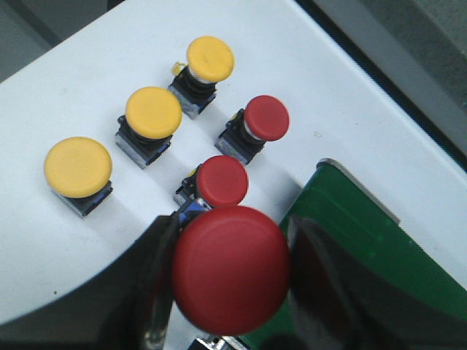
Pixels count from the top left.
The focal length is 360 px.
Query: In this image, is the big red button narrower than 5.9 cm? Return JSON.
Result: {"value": true}
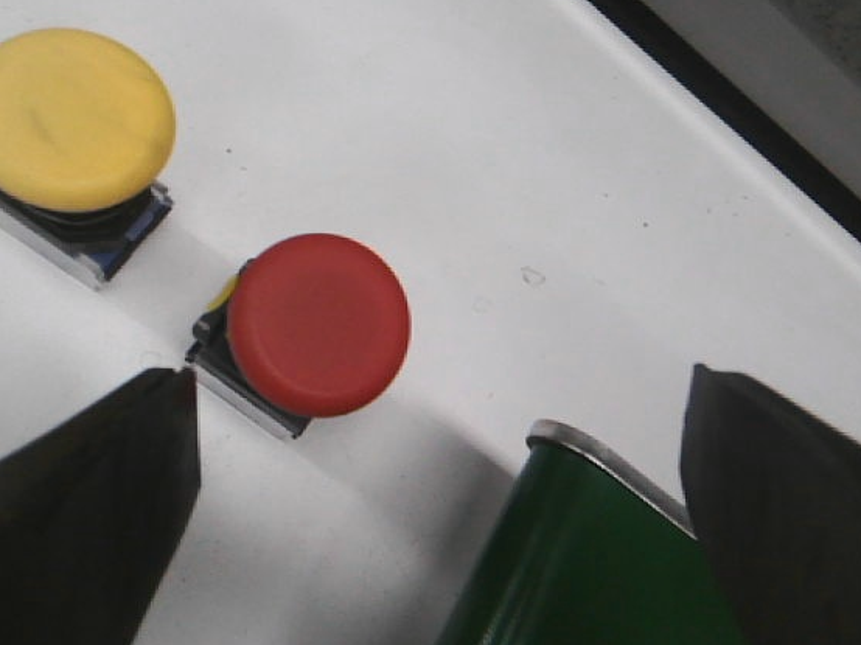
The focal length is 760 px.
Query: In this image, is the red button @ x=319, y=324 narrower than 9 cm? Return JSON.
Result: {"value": true}
